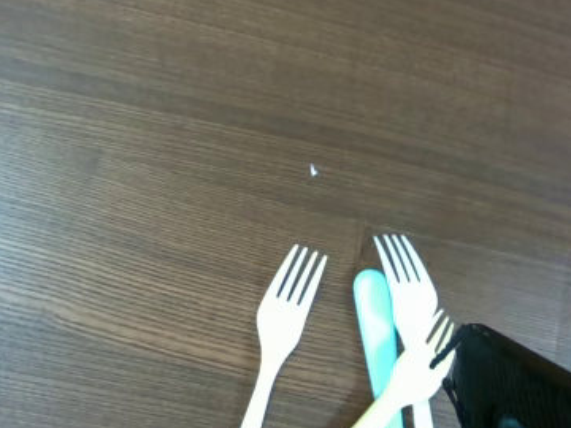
The forks at (x=284, y=317) lies ahead of the gripper tips, along the gripper axis, by one hundred fifty millimetres.
The off-center distance of the forks at (x=284, y=317) from the gripper centerline is forty millimetres right.
